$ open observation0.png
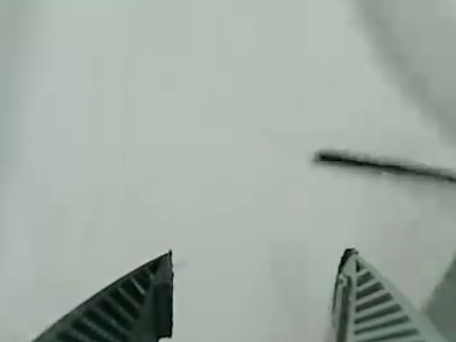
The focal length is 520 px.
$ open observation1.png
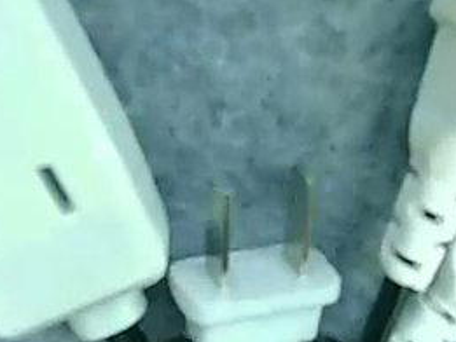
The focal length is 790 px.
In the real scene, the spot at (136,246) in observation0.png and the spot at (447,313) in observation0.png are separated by 0.142 meters, point to point.
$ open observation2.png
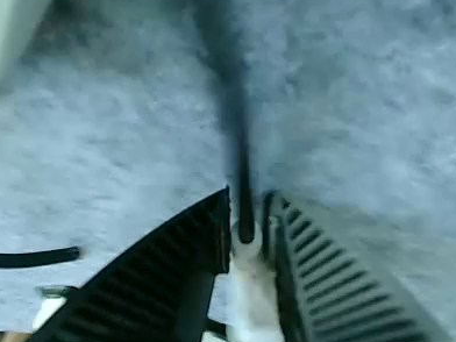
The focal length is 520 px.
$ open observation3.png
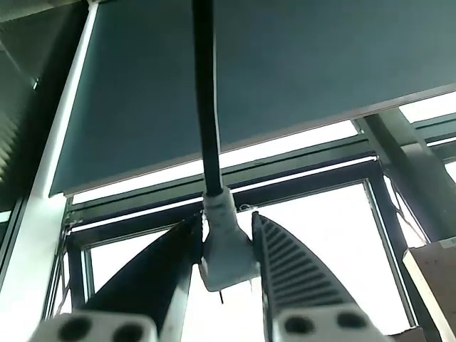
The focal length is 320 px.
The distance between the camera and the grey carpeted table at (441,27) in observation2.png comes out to 0.072 meters.
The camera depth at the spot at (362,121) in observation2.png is 0.093 meters.
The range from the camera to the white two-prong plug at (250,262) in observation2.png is 0.128 meters.
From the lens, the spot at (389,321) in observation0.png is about 0.099 meters away.
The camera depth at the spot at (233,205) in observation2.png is 0.130 meters.
